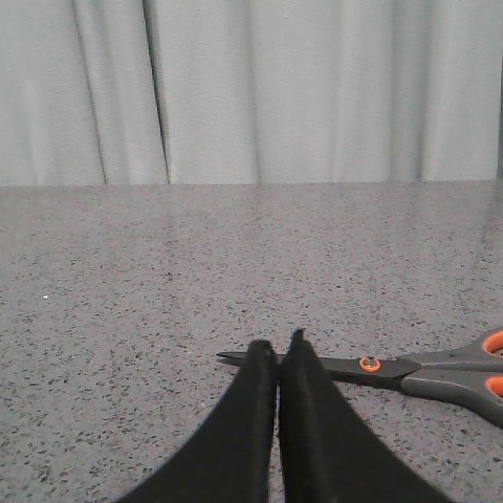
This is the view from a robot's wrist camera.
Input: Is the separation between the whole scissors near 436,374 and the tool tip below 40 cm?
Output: yes
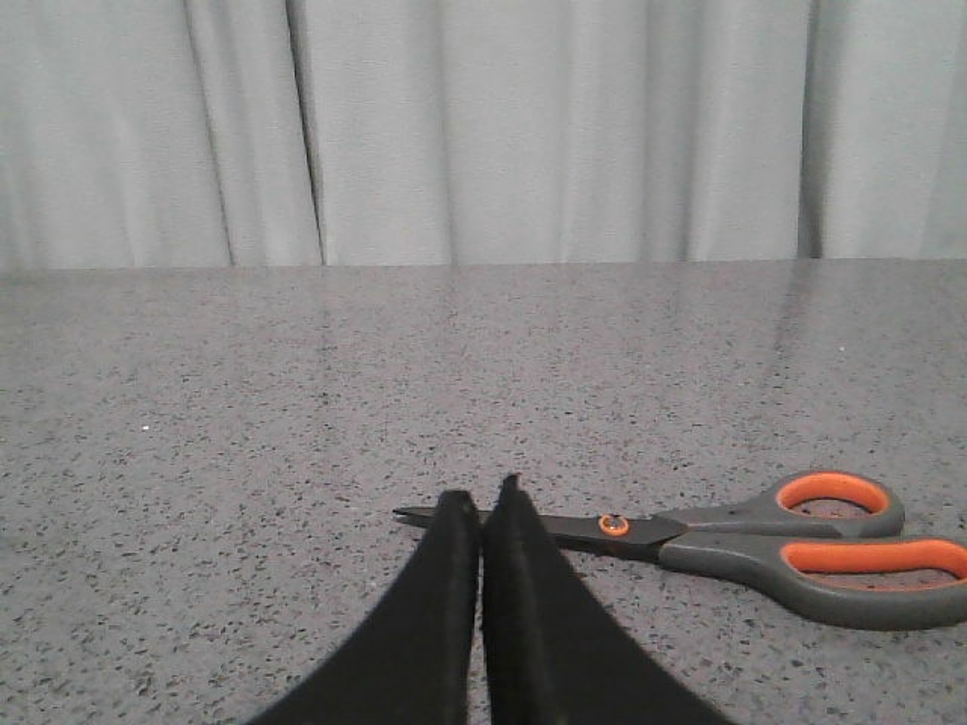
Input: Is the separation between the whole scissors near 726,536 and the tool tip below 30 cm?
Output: yes
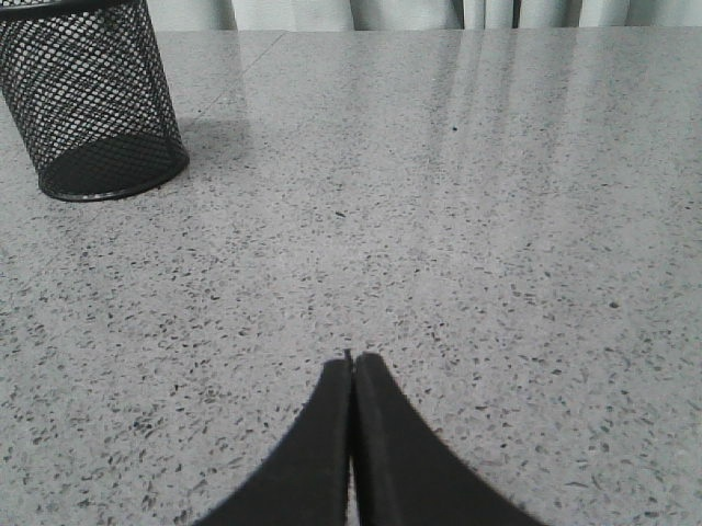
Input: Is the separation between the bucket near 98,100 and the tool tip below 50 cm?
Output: yes
